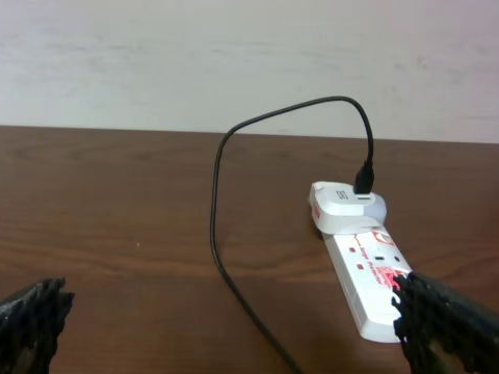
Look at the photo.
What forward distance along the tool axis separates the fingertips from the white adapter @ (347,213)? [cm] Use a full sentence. Moving straight along its axis, the tool tip reaches the level of the white adapter @ (347,213) after 22.1 cm.
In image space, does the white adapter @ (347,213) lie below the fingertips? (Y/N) N.
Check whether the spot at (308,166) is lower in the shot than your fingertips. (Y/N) N.
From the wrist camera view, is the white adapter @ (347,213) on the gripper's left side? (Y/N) N
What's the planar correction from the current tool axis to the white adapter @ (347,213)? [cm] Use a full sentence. The sideways and vertical offset from the gripper's axis to the white adapter @ (347,213) is 12.2 cm to the right and 9.3 cm down.
